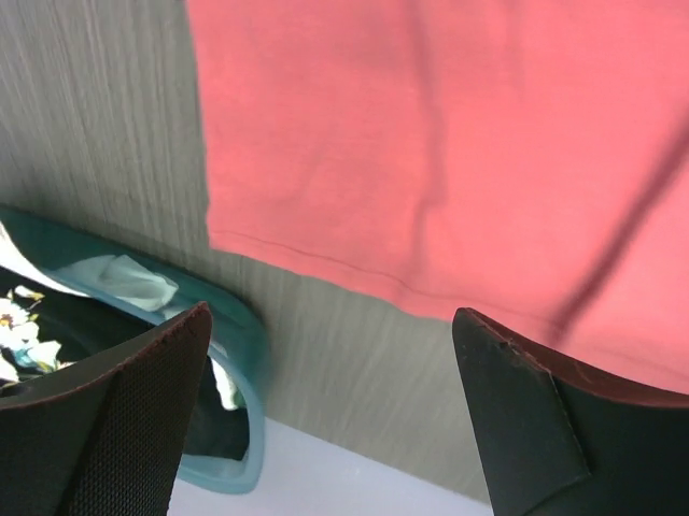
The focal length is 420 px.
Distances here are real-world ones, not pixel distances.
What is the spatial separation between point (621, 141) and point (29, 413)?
0.23 meters

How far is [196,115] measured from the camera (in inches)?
10.32

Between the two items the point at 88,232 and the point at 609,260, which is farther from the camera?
the point at 88,232

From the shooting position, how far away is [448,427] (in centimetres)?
37.6

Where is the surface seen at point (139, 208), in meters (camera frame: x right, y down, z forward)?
(-0.160, -0.041, 0.327)

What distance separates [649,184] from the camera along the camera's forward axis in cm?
20.4

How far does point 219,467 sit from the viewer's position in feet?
1.35

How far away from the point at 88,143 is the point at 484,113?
27.3cm

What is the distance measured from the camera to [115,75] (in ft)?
0.86

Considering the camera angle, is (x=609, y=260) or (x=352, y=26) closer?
(x=352, y=26)

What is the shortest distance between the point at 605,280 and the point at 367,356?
185mm

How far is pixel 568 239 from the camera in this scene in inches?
9.08

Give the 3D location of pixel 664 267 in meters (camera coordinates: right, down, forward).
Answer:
(0.176, 0.004, 0.230)

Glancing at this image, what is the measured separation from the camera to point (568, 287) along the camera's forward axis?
9.74 inches

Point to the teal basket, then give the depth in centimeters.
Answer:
(245, 349), 33.0 centimeters

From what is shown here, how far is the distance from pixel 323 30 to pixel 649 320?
0.822 ft

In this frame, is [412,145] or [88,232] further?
[88,232]

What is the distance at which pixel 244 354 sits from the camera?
327mm
